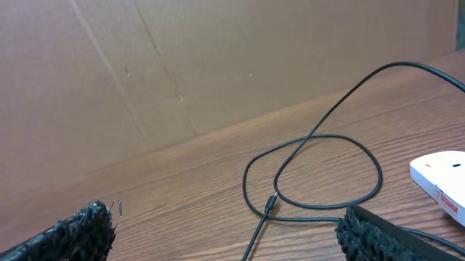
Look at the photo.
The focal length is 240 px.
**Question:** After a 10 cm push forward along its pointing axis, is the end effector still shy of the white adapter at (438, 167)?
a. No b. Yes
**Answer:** b

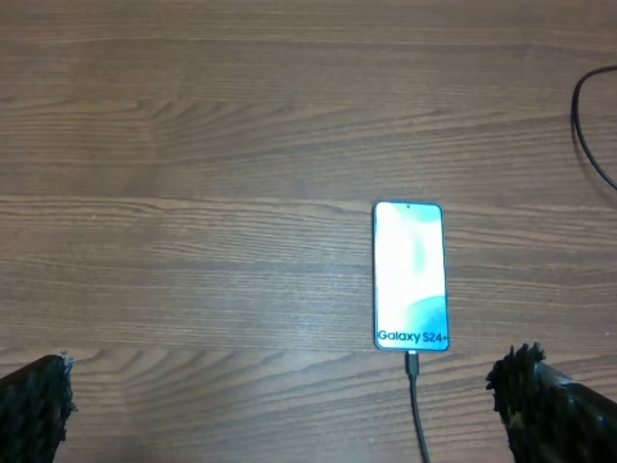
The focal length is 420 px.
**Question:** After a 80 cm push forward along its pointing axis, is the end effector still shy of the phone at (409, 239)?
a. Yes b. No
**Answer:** b

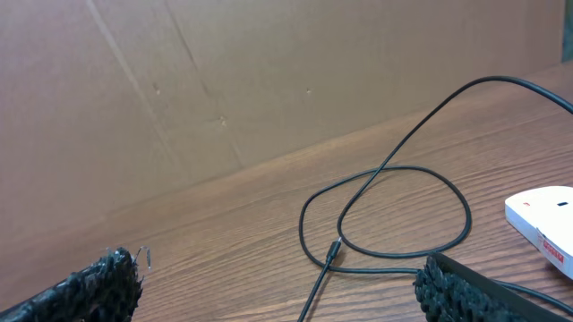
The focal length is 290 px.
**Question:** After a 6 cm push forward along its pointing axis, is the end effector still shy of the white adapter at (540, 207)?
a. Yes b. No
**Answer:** a

